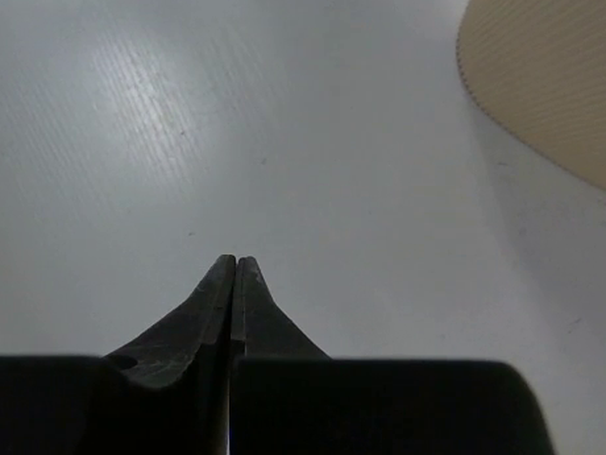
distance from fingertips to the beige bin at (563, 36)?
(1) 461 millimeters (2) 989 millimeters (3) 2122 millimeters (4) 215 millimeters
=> 4
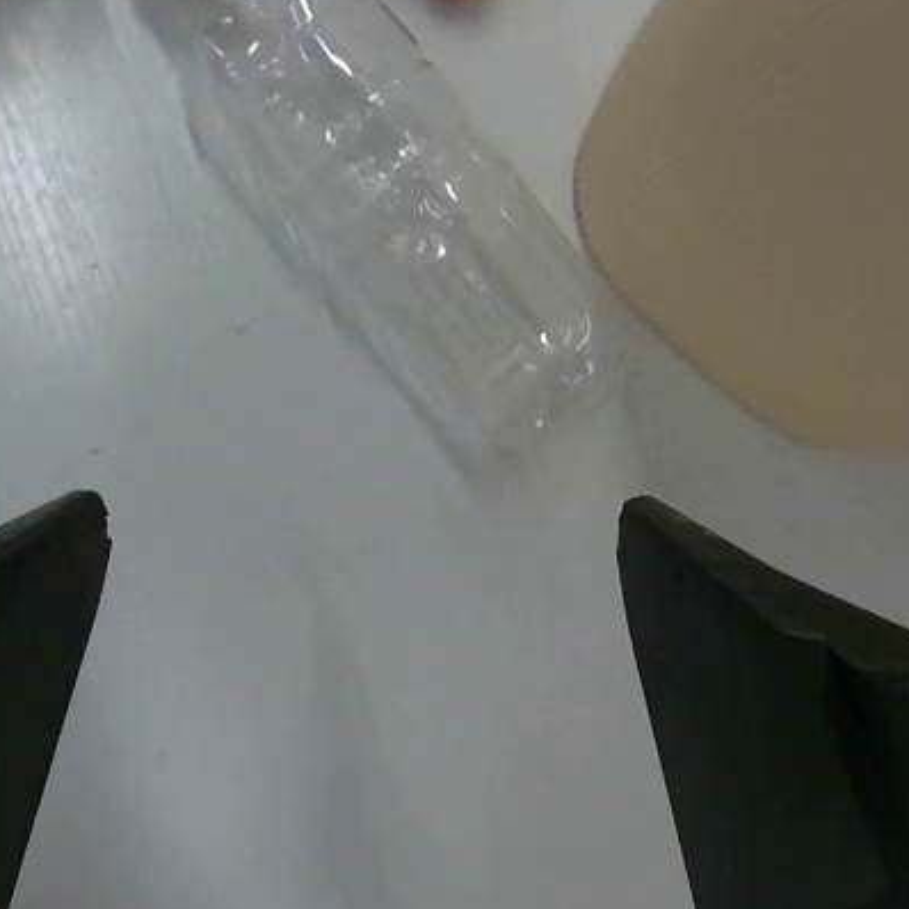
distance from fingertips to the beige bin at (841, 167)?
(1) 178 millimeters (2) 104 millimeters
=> 1
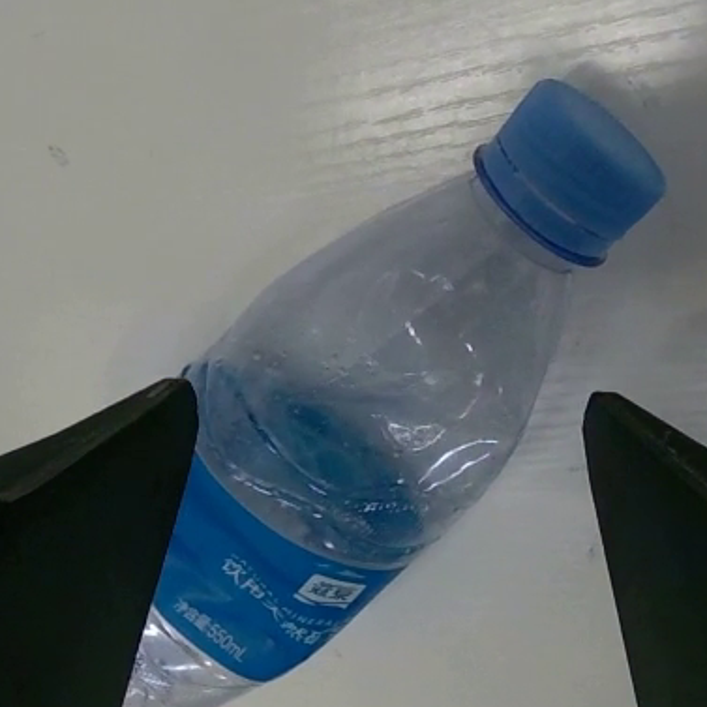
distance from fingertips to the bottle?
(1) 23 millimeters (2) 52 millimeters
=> 1
